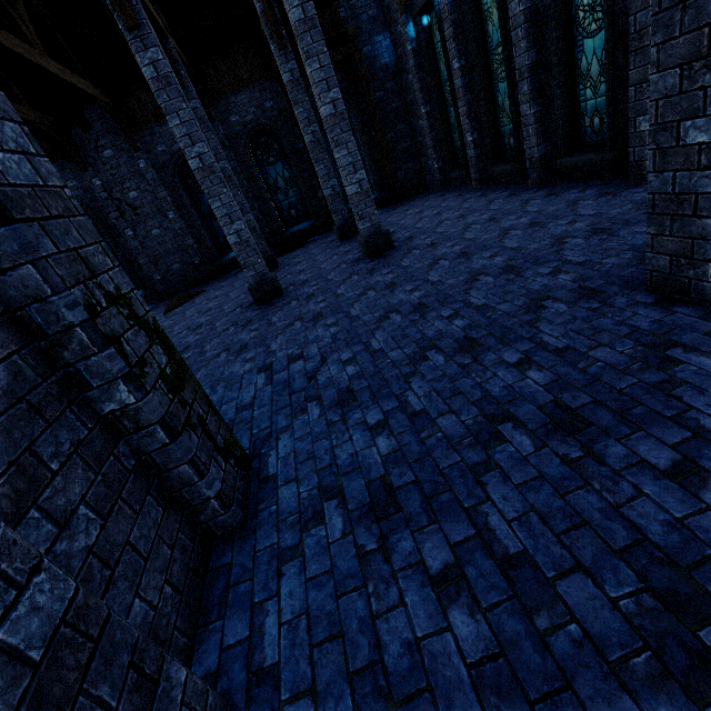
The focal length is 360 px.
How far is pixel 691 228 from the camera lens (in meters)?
3.04

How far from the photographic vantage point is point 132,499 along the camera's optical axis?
2.20m

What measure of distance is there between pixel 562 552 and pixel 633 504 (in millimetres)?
505

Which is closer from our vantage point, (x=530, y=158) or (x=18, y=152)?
(x=18, y=152)

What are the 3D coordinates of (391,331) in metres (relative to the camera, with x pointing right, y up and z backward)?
(0.51, 0.33, -4.98)

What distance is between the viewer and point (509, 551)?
6.63 feet

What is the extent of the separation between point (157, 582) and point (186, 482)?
63 cm

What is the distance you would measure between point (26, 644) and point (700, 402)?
3.63 m

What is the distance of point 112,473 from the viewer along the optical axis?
2.13 meters

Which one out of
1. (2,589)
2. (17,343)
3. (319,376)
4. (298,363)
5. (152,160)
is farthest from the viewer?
(152,160)

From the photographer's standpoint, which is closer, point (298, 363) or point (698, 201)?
point (698, 201)

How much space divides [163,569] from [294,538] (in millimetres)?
847

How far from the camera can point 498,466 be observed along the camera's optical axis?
2527 mm

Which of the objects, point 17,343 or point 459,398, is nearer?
point 17,343

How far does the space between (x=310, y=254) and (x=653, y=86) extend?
34.4 feet

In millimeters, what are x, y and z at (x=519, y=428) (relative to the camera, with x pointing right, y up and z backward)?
(1267, -562, -2748)

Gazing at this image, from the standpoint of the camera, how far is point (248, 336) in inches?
279

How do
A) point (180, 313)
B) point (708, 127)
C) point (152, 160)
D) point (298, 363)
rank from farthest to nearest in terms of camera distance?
1. point (152, 160)
2. point (180, 313)
3. point (298, 363)
4. point (708, 127)

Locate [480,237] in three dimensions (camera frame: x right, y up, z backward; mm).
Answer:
(2563, 2426, -7289)

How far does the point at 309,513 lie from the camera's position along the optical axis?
2.75 metres

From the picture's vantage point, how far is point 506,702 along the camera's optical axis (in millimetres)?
1519

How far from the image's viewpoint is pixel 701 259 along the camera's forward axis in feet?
10.1

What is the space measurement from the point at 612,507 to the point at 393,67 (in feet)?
56.0
